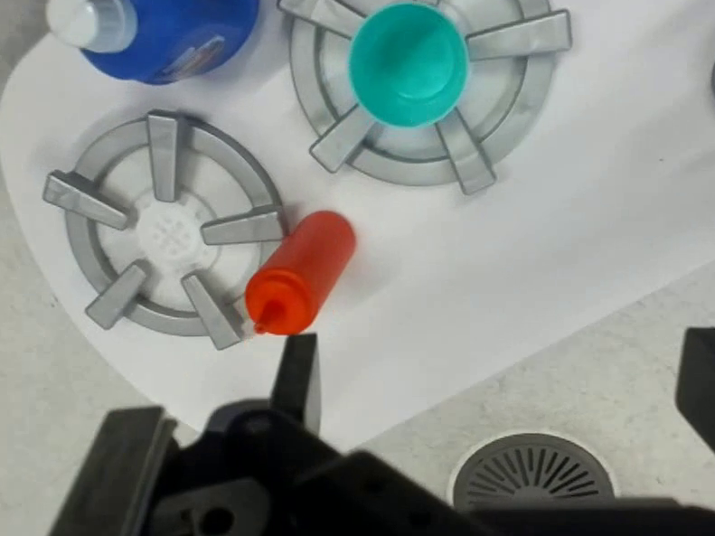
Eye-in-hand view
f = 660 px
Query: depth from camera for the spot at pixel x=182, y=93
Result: 36.8 centimeters
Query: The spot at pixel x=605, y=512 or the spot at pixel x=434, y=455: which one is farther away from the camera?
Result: the spot at pixel x=434, y=455
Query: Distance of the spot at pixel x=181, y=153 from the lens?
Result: 37.0 centimeters
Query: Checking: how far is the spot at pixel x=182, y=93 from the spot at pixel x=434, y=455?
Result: 26.5 centimeters
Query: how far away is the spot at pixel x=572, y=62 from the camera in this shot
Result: 32.5 centimeters
